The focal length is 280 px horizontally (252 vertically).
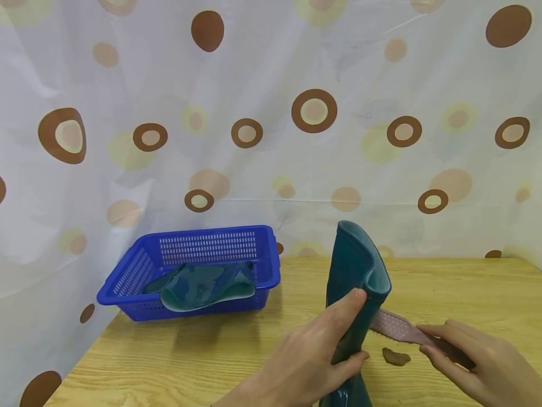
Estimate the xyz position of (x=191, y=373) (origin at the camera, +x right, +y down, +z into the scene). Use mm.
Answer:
(-135, 322, 484)

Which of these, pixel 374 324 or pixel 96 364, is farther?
pixel 96 364

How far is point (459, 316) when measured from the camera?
1.777 ft

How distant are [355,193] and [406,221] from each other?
0.158 metres

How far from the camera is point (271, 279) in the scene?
55.6 cm

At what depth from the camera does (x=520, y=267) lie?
2.210ft

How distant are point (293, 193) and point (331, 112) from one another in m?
0.231

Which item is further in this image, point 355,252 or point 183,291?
point 183,291

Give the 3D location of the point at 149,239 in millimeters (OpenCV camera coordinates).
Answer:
(-311, 102, 735)

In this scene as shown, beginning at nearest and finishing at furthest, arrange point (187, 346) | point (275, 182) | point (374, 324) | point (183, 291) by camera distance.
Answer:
point (374, 324) < point (183, 291) < point (187, 346) < point (275, 182)

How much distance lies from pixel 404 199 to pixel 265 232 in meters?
0.361

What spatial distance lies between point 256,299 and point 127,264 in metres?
0.304

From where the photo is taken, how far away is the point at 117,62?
54.7 centimetres

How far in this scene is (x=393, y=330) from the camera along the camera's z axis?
13.72 inches

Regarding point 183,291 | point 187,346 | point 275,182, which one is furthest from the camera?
point 275,182

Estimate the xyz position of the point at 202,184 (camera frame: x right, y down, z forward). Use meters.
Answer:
(-0.168, -0.053, 0.698)

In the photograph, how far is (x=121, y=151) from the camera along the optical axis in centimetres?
62.2

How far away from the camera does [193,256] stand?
77.5 centimetres

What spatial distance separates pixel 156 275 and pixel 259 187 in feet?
1.198

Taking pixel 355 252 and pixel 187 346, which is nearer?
pixel 355 252

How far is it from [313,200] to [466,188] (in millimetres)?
367

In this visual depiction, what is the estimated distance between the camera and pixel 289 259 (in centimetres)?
77.5

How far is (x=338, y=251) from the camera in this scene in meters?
0.424
